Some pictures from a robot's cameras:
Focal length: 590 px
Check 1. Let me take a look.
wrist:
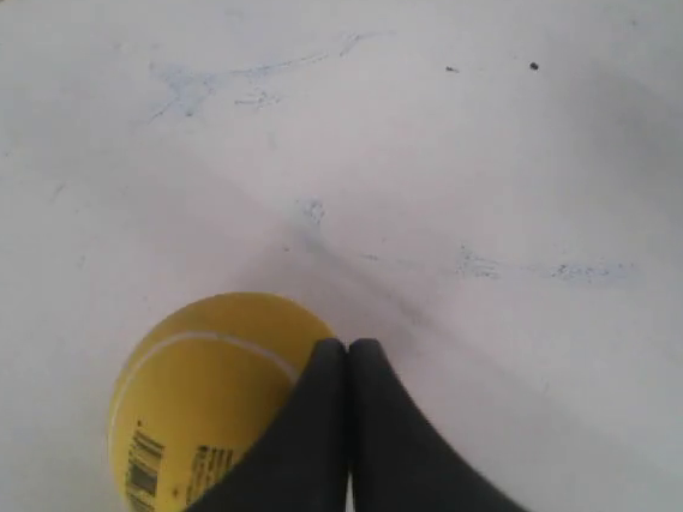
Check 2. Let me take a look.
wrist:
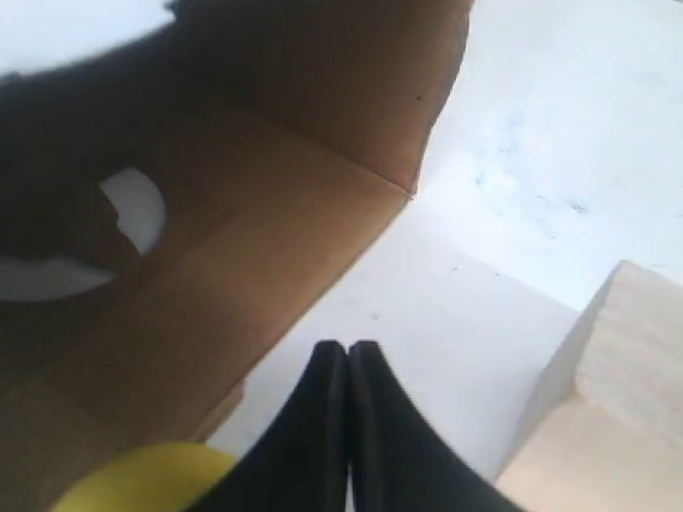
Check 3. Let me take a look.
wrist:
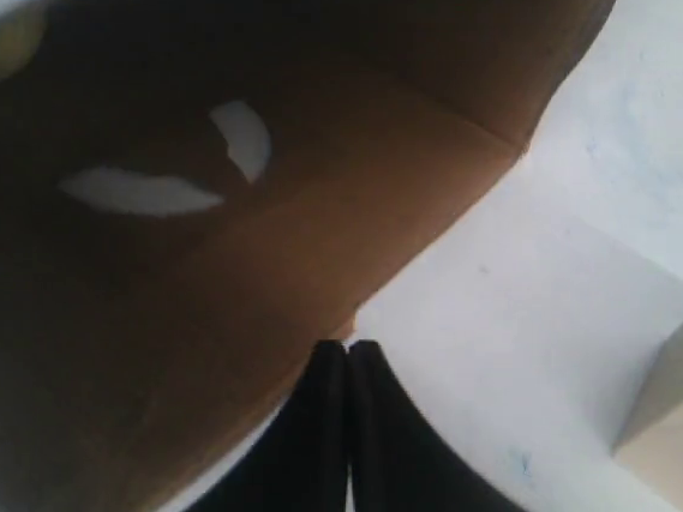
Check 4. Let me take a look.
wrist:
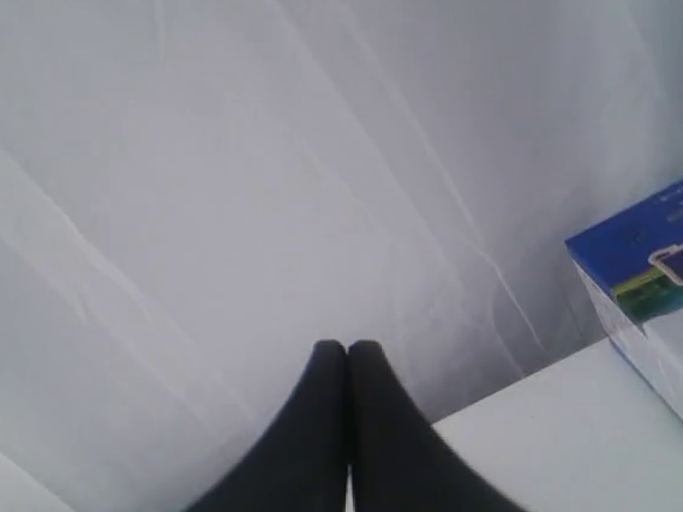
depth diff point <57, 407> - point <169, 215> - 9.6 centimeters
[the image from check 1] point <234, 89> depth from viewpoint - 21.7 centimeters
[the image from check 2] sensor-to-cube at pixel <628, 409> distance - 14.8 centimeters
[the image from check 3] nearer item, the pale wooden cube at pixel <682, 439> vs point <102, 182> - the pale wooden cube at pixel <682, 439>
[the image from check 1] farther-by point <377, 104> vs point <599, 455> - 3.7 centimeters
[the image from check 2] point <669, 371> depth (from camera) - 15.9 centimeters
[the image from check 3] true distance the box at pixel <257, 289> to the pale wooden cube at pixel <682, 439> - 12.2 centimeters
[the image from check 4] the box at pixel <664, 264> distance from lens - 50.8 centimeters
